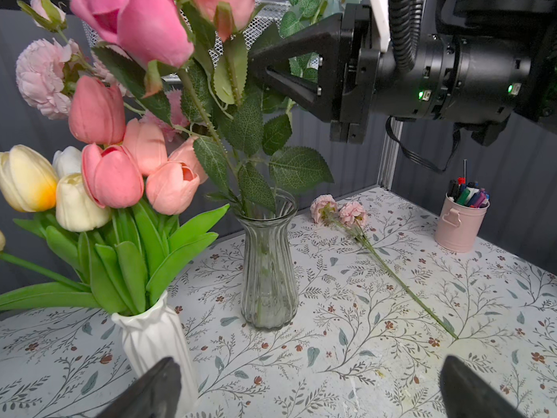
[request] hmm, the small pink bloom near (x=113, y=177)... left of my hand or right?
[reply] left
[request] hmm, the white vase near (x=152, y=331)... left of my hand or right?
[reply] left
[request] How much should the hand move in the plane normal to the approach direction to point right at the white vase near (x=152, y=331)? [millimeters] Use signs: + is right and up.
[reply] -159, -133
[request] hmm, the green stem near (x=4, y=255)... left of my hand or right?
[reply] left
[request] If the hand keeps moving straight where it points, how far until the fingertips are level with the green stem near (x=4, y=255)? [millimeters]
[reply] 93
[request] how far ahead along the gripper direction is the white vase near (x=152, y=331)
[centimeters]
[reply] 13
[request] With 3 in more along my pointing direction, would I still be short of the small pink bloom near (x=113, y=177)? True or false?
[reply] True
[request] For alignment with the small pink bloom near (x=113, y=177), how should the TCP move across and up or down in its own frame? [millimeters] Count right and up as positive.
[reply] -136, 27
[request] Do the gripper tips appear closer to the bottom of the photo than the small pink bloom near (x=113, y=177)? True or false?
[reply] True
